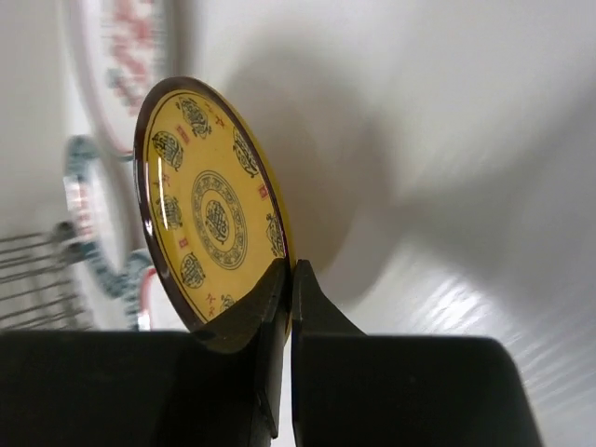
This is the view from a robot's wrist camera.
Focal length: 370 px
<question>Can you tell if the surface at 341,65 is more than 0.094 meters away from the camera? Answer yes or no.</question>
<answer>yes</answer>
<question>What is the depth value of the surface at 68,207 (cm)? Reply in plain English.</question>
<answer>From the lens, the surface at 68,207 is about 61.2 centimeters away.</answer>
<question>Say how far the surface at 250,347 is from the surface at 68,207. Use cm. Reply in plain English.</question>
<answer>The actual distance between the surface at 250,347 and the surface at 68,207 is close to 67.8 centimeters.</answer>
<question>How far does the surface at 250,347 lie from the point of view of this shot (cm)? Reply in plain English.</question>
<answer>From the lens, the surface at 250,347 is about 6.1 centimeters away.</answer>
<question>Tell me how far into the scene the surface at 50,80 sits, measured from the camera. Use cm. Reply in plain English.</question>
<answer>The depth of the surface at 50,80 is 47.7 centimeters.</answer>
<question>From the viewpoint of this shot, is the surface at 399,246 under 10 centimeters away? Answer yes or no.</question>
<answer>no</answer>
